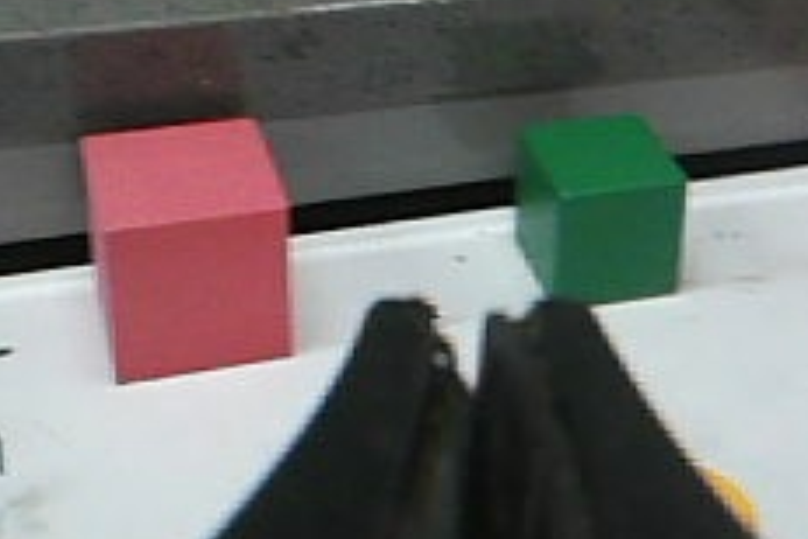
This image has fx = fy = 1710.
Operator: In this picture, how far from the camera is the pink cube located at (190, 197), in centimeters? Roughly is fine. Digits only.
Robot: 56
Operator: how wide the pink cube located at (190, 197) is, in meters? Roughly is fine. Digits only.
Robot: 0.06
